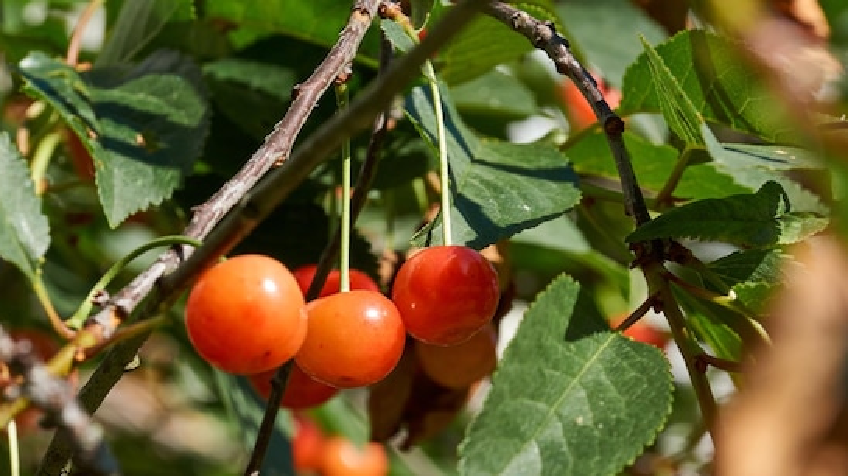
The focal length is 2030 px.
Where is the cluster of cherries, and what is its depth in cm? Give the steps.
Pixel: (338, 321)
Endpoints: (189, 333), (497, 305)
Size in pixels = sqrt((497 - 189)^2 + (333 - 305)^2) = 309 px
Physical size: about 4.5 cm
Distance = focal length * physical size / size in pixels = 2030 * 4.5 / 309 = 29.6 cm
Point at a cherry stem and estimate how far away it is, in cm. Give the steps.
Pixel: (439, 137)
Endpoints: (405, 16), (452, 243)
Size in pixels = sqrt((452 - 405)^2 + (243 - 16)^2) = 232 px
Physical size: about 3.5 cm
Distance = focal length * physical size / size in pixels = 2030 * 3.5 / 232 = 30.6 cm
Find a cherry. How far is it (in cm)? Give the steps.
Pixel: (246, 315)
Endpoints: (187, 329), (302, 301)
Size in pixels = sqrt((302 - 187)^2 + (329 - 301)^2) = 118 px
Physical size: about 1.6 cm
Distance = focal length * physical size / size in pixels = 2030 * 1.6 / 118 = 27.5 cm
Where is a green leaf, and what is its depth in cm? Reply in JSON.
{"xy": [559, 411], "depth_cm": 31.5}
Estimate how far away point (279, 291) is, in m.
0.28
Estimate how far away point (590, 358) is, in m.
0.32
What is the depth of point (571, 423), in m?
0.31
